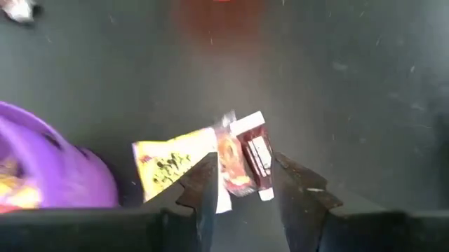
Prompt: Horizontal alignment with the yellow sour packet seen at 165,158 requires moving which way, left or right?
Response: Easy: left.

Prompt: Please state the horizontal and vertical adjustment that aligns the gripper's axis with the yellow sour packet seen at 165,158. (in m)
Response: The gripper should go 0.062 m to the left and 0.044 m down.

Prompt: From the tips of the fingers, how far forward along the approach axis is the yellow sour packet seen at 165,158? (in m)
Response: 0.085 m ahead.

